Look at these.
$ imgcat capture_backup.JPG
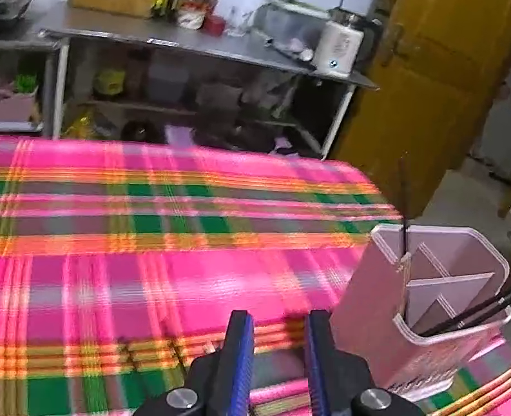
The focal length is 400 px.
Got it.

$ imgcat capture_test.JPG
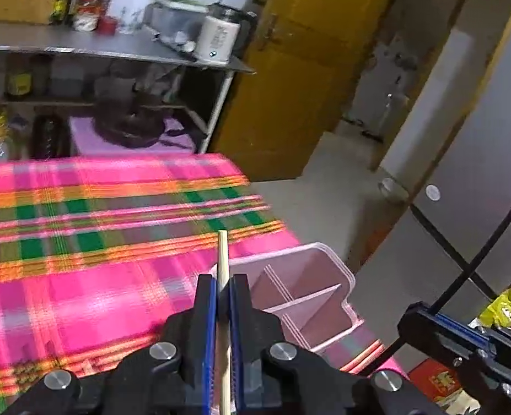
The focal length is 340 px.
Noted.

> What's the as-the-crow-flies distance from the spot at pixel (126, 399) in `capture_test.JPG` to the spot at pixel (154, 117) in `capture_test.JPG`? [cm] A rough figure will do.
145
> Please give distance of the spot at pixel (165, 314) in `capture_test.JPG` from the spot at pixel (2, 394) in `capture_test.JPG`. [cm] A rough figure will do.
22
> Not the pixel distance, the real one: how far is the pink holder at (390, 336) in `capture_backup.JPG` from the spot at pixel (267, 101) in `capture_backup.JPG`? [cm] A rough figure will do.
151
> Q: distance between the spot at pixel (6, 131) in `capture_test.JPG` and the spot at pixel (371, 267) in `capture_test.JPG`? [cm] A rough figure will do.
166
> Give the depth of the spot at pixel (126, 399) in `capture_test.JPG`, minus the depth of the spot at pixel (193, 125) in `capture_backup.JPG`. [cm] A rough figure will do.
-151
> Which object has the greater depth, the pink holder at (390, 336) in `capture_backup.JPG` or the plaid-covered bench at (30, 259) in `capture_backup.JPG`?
plaid-covered bench
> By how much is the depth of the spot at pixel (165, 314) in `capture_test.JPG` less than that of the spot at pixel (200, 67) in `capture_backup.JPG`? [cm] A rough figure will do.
113
